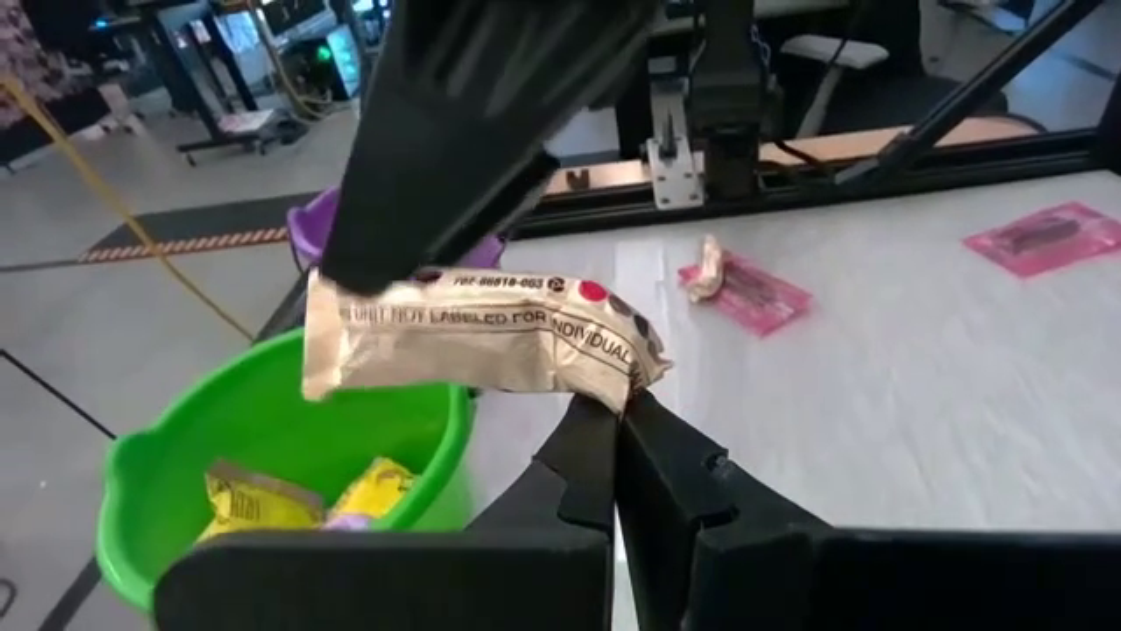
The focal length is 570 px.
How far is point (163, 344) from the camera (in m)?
2.263
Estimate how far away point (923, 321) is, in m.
0.429
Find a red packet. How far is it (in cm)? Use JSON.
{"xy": [1064, 233], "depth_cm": 47.4}
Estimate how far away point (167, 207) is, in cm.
331.0
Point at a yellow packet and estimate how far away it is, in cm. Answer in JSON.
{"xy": [258, 502], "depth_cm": 30.0}
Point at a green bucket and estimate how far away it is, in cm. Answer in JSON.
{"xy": [242, 419], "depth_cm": 31.4}
